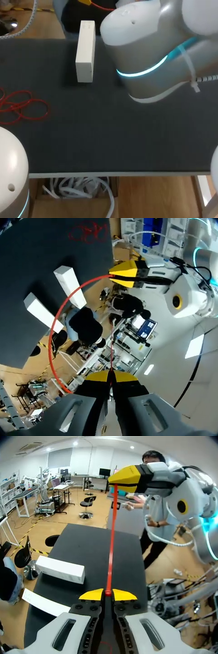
**Range to the point at (126, 538)? A rough figure will do. Say it as you would aloud.**
eighty-four centimetres

**In this image, which is closer: the point at (155, 481) or the point at (31, 571)?**
the point at (155, 481)

**camera to the point at (75, 478) distance pls
A rough figure will do. Say it as you would aloud.**
three hundred eighty-six centimetres

**How far is the point at (99, 508) away from the point at (75, 478)? A rough figure will do. Say it as you would aloud.**
two hundred eighty-four centimetres

**Of the point at (186, 563) and the point at (60, 500), is the latter farther from the camera?**
yes

**distance camera the point at (99, 508)
A rough figure will do. Say it as you would aloud.**
two hundred ninety-one centimetres

**Measure how far the point at (60, 500) and the point at (126, 538) are from each other. A rough figure will do. Say it as you would aloud.**
two hundred sixty centimetres

**How far apart, point to point, are the point at (155, 481) and the point at (186, 563)? A rough figure will do. Say it as you would aloud.**
two hundred sixty-eight centimetres

